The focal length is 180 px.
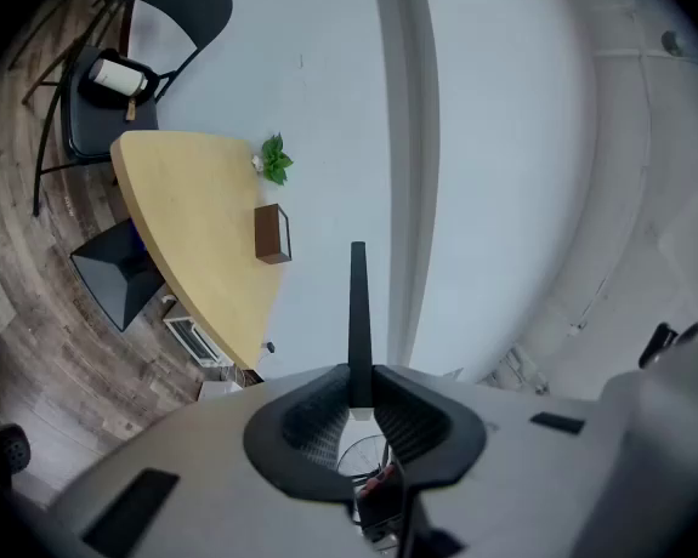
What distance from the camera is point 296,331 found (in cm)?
134.8

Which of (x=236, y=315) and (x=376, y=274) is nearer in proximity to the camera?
(x=236, y=315)

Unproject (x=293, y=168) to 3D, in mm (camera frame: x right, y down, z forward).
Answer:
(-263, -510, 755)

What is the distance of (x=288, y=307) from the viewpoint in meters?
1.208

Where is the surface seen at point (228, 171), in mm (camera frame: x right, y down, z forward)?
(-399, -349, 496)

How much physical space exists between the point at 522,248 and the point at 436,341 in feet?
3.301

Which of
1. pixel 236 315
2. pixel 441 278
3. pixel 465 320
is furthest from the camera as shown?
pixel 465 320

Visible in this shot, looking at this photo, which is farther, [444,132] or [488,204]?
[488,204]

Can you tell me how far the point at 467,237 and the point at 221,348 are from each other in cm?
116.9

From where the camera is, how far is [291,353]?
58.84 inches

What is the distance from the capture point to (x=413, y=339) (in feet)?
4.497

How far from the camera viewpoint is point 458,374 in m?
2.013

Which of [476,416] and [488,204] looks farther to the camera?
[488,204]

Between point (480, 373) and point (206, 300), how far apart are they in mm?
3275

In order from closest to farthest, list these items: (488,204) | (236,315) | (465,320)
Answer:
(236,315), (488,204), (465,320)

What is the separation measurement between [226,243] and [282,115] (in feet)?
2.037

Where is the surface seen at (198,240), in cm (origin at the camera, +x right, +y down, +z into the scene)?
(-35.1, -8.7, 36.0)

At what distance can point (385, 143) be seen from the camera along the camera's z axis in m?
0.731

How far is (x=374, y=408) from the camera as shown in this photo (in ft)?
0.320

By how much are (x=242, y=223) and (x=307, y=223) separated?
384mm

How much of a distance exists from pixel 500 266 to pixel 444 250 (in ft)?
1.861

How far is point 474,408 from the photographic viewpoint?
50mm

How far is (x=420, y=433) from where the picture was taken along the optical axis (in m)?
0.062
